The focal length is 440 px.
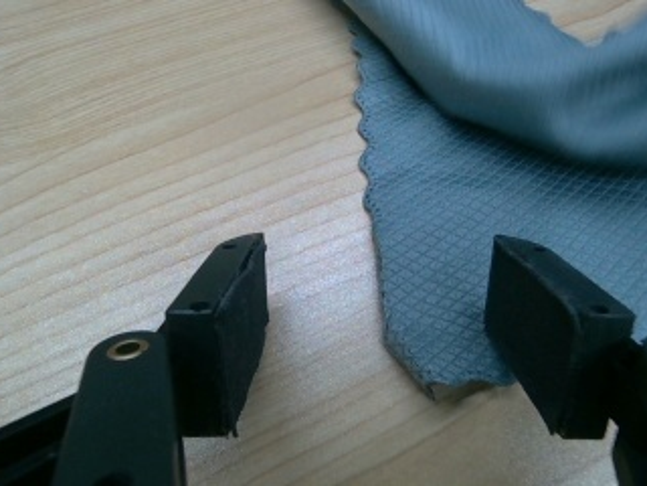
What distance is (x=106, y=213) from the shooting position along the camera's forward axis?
0.126 meters

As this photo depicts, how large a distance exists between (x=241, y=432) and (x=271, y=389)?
1.1 cm

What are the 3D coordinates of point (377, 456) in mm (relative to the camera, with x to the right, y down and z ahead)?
(11, 45, 92)

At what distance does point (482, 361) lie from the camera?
0.100m

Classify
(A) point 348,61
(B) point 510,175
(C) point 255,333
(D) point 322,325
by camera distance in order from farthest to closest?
(A) point 348,61 > (B) point 510,175 > (D) point 322,325 > (C) point 255,333

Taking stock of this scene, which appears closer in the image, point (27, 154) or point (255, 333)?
point (255, 333)

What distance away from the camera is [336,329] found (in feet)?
0.350

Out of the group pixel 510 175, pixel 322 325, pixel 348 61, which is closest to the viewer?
pixel 322 325

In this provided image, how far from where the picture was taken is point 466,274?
11.3 centimetres

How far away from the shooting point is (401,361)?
0.335 feet

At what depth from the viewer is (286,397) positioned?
3.88 inches

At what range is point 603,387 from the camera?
64mm

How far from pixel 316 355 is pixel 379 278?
26 mm

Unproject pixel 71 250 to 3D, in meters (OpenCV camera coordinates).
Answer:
(-0.068, 0.002, 0.120)

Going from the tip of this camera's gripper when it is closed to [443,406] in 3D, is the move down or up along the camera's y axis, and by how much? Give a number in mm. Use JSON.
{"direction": "down", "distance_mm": 29}

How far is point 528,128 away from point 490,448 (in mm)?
89

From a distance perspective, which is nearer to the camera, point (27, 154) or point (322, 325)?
point (322, 325)

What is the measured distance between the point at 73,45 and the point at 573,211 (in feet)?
0.596

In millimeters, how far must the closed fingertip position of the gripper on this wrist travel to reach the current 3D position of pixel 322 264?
14

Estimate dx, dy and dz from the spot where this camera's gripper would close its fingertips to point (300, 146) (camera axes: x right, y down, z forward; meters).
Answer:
(-0.020, -0.038, 0.024)

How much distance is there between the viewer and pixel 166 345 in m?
0.065

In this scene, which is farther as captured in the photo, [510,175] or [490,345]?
[510,175]

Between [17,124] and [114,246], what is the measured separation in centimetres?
6.3

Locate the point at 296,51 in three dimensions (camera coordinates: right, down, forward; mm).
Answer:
(-10, -70, 162)

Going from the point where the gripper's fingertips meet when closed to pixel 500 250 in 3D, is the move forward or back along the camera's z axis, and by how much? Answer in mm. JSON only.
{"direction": "back", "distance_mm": 28}

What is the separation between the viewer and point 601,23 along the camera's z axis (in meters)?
0.169
